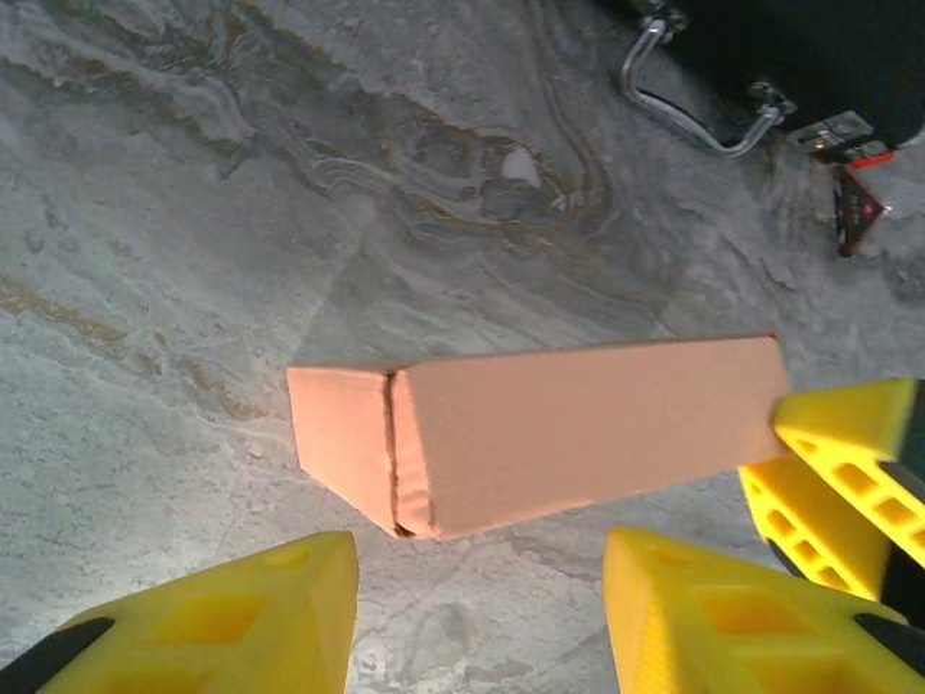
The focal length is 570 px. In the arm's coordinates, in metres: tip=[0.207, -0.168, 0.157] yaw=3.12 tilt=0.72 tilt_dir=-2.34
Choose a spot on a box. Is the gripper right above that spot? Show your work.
Box: at (454, 447)
Where the gripper would land: (344, 490)
Error right in the picture: about 0.017 m
Error up in the picture: about 0.013 m
Picture right, in the arm's axes = (cos(yaw), sin(yaw)) = (cos(3.12), sin(3.12)) = (-1.000, 0.022)
Picture up, in the arm's axes = (-sin(yaw), cos(yaw)) = (-0.022, -1.000)
Move = error right * picture right + error up * picture up = 0.017 * (-1.000, 0.022) + 0.013 * (-0.022, -1.000) = (-0.017, -0.013) m
Goal = tip + move = (0.207, -0.168) + (-0.017, -0.013) = (0.190, -0.181) m
Distance to move = sqrt((-0.017)^2 + (-0.013)^2) = 0.021 m
Lined up (within 0.02 m)? 0.021 >= 0.02, so no
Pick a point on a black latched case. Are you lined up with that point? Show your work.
Black latched case: at (836, 65)
Where the gripper would land: (344, 490)
Error right in the picture: about 0.266 m
Error up in the picture: about 0.196 m
Picture right, in the arm's axes = (cos(yaw), sin(yaw)) = (cos(3.12), sin(3.12)) = (-1.000, 0.022)
Picture up, in the arm's axes = (-sin(yaw), cos(yaw)) = (-0.022, -1.000)
Move = error right * picture right + error up * picture up = 0.266 * (-1.000, 0.022) + 0.196 * (-0.022, -1.000) = (-0.270, -0.190) m
Goal = tip + move = (0.207, -0.168) + (-0.270, -0.190) = (-0.063, -0.358) m
Distance to move = sqrt((-0.270)^2 + (-0.190)^2) = 0.330 m
Lined up (within 0.02 m)? 0.330 >= 0.02, so no
